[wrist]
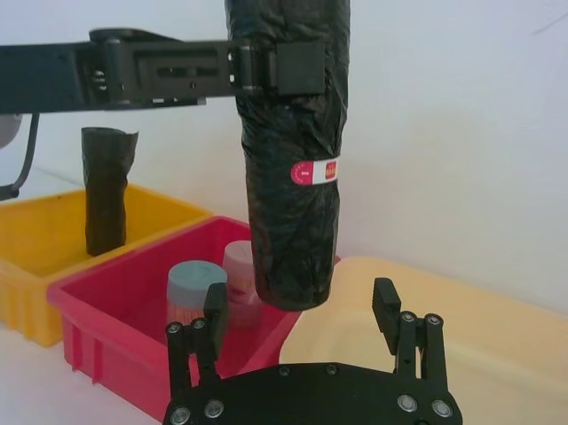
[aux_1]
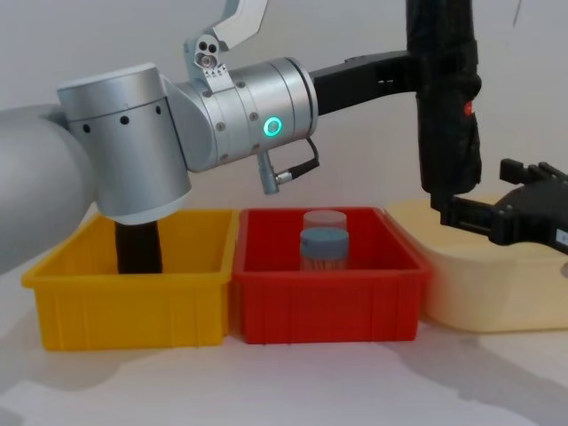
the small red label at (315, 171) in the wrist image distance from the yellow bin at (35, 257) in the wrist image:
0.411 m.
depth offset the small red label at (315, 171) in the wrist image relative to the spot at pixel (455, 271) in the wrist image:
-0.281 m.
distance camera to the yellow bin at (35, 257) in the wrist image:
0.410 m.
